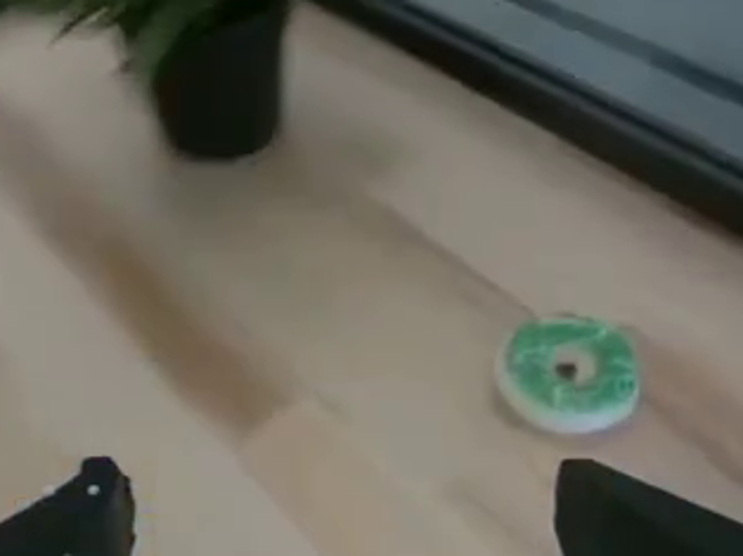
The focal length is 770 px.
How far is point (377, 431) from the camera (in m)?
0.284
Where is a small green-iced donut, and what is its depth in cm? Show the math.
Pixel: (569, 372)
Opposite edges: (495, 375), (637, 375)
Span in the image = 637 - 495 = 142 px
True span ≈ 4.9 cm
Distance from the camera = focal length × true span / span in the image = 770 × 4.9 / 142 = 26.6 cm
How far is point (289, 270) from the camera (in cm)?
34.0
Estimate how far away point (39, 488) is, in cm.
28.2
